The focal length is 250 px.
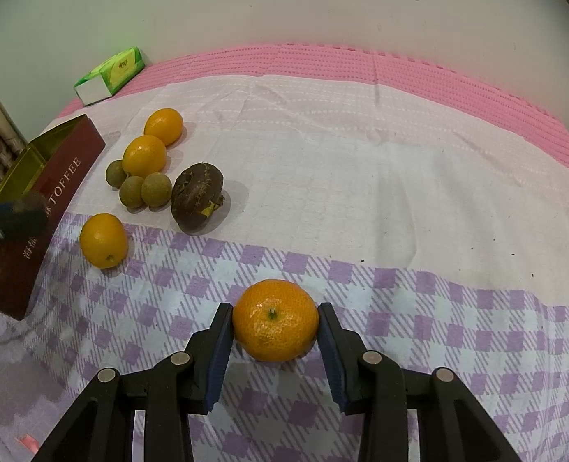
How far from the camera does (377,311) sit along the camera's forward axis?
0.401 ft

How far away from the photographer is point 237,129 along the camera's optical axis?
21.7cm

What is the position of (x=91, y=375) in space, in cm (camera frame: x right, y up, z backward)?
(-12.1, -8.9, -10.5)

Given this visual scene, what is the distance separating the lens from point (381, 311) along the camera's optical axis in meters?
0.12

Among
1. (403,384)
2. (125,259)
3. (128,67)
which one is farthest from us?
(128,67)

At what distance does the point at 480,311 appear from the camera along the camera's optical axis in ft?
0.37

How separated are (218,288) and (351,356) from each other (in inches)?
3.37

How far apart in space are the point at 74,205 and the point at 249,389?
0.23m

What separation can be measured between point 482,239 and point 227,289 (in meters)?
0.17

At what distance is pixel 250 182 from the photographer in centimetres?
17.8

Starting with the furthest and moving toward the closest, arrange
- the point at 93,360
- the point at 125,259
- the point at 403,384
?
the point at 125,259 > the point at 93,360 > the point at 403,384

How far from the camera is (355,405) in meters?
0.06

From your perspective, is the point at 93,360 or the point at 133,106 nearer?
the point at 93,360

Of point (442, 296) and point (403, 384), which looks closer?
point (403, 384)

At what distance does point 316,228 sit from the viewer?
0.503 feet

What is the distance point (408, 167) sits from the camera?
0.18m

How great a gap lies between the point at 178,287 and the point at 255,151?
0.395 feet

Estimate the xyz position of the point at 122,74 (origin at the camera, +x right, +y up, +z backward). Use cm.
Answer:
(-31.3, 31.7, -35.3)

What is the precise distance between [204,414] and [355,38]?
19.00 inches

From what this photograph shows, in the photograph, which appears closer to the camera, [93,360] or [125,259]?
[93,360]

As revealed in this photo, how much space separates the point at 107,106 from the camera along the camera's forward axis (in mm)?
318

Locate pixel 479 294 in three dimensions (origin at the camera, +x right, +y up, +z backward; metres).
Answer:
(0.122, -0.037, -0.119)

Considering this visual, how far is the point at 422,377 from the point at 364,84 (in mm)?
301
